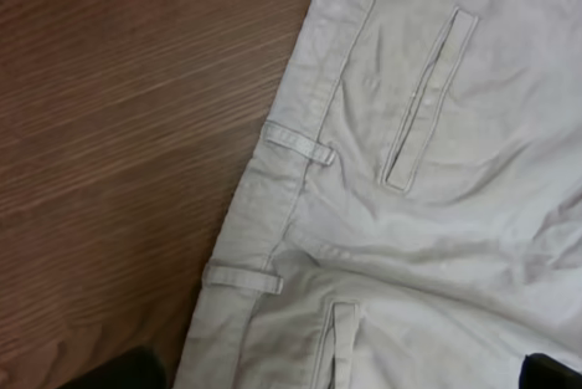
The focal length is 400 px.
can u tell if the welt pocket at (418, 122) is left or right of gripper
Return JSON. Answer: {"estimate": "right"}
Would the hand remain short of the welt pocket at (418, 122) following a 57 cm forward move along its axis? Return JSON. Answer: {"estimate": false}
